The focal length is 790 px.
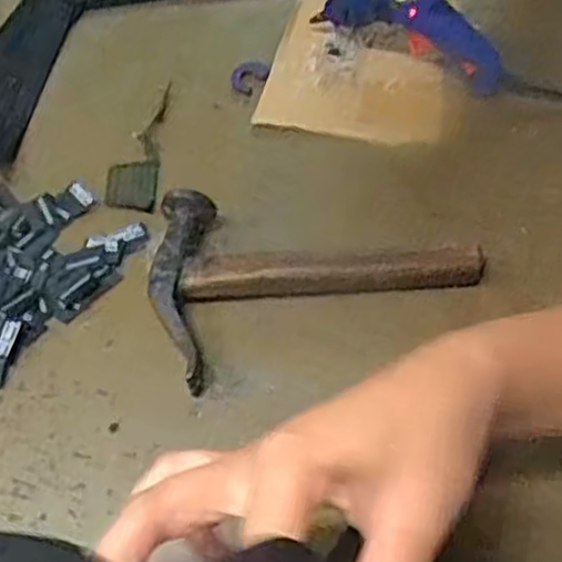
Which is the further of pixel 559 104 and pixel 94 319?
pixel 559 104

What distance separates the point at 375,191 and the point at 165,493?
0.300 meters

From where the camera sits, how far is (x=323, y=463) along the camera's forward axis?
0.248 m

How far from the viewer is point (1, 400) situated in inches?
17.18

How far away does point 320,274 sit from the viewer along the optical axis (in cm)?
45.5

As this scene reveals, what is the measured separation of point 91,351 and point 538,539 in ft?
0.830

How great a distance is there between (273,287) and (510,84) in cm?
23.7

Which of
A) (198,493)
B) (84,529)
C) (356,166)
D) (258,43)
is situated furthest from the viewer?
(258,43)

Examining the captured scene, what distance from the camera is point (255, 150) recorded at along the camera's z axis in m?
0.537

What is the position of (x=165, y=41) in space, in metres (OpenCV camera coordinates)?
(-0.086, -0.180, 0.592)

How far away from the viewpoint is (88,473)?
0.407 meters

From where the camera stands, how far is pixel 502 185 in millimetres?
508

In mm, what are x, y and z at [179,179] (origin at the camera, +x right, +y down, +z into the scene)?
(-67, -67, 525)

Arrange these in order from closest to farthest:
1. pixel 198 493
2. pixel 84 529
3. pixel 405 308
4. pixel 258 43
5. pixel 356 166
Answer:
pixel 198 493 < pixel 84 529 < pixel 405 308 < pixel 356 166 < pixel 258 43

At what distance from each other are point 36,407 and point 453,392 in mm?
251

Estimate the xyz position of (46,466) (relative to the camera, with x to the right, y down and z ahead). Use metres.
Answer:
(-0.117, 0.092, 0.413)

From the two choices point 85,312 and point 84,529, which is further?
point 85,312

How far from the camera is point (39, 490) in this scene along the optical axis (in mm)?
405

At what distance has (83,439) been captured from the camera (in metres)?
0.419

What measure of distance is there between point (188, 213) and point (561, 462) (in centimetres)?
25.0

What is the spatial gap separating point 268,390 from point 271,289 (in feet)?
0.197

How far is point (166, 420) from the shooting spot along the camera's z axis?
1.384 feet

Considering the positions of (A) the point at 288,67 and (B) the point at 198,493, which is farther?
(A) the point at 288,67
